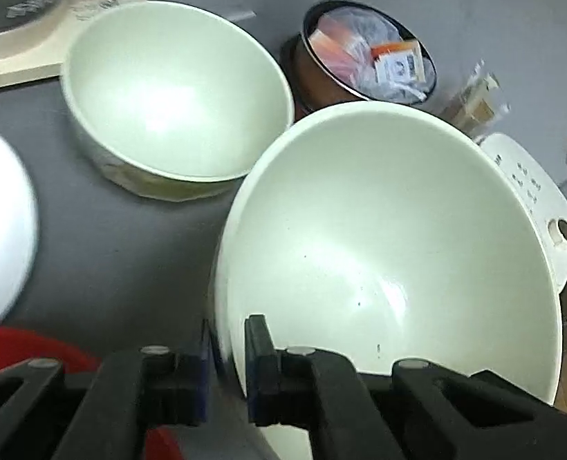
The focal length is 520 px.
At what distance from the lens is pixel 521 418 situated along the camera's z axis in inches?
3.09

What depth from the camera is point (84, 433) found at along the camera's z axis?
0.07 m

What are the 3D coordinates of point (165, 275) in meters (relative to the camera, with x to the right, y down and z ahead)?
(-0.075, 0.030, 0.325)

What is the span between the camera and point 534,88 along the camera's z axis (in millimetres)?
757

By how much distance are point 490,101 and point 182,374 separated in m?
0.70

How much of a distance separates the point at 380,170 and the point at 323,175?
2.5cm

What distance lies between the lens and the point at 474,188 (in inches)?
7.93

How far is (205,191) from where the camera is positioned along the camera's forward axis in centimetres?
30.3

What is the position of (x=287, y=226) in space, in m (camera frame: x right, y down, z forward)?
(0.002, -0.001, 0.205)

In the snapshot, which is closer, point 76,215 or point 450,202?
point 450,202

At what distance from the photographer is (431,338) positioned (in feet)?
0.73

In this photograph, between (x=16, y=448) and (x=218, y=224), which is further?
(x=218, y=224)

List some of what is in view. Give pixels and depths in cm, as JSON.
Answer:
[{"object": "dark counter", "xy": [110, 242], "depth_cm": 31.8}]

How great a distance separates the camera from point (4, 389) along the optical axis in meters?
0.08

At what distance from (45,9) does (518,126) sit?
0.76m

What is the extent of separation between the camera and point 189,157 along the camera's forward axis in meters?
0.36

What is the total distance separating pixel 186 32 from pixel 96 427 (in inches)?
12.84

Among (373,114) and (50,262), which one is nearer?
(373,114)
